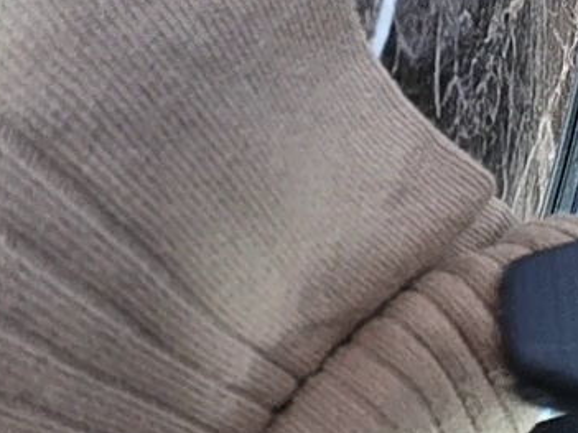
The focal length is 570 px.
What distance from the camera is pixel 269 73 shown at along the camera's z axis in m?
0.066

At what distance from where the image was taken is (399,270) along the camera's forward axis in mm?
86

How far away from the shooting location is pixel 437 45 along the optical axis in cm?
9.9

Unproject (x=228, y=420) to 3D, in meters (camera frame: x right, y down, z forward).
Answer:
(-0.008, 0.027, 0.072)

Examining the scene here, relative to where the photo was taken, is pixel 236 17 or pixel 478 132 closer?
pixel 236 17

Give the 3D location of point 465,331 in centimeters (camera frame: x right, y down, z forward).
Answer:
(2.5, 1.6, 7.7)

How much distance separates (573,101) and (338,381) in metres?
0.153

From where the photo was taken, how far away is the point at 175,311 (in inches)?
2.51

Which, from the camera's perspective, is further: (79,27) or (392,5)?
(392,5)

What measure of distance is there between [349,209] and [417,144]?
0.053 feet

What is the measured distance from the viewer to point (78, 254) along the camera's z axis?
0.175 ft

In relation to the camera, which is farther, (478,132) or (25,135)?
(478,132)

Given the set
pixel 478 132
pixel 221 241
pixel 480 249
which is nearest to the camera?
pixel 221 241

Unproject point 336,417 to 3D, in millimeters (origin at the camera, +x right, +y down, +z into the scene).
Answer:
(6, 27, 73)

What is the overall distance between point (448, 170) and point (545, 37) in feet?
0.280

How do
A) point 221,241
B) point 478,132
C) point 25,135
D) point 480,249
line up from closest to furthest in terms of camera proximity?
point 25,135
point 221,241
point 480,249
point 478,132

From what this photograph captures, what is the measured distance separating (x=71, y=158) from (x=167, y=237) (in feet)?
0.049

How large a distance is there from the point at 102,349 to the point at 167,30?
0.034 meters

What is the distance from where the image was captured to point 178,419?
0.220ft

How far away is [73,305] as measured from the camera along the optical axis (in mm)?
54

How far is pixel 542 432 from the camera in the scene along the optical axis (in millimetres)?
98

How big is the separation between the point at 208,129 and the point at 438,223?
0.044 meters

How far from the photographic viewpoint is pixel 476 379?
0.074m
